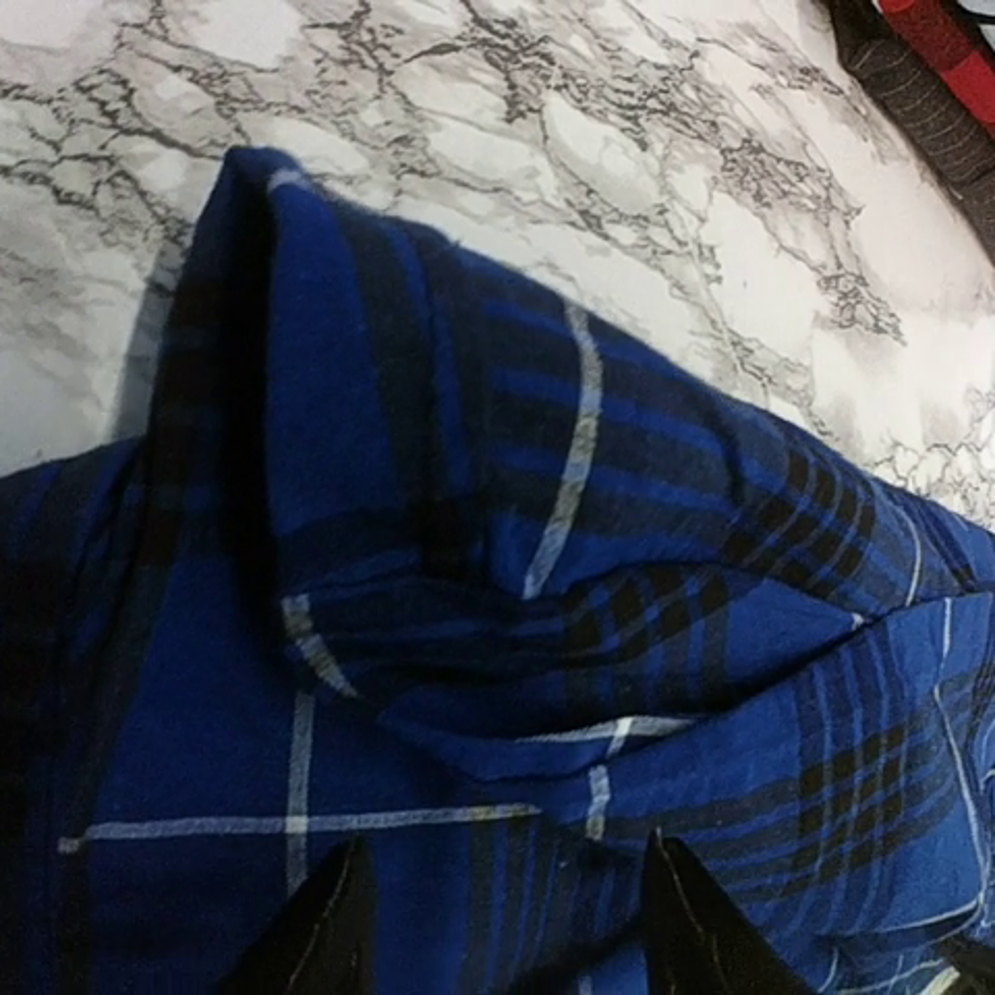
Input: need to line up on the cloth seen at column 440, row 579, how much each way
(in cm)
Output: left: 0.9cm and up: 3.9cm
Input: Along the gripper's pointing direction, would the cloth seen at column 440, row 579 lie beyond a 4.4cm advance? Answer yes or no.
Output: no
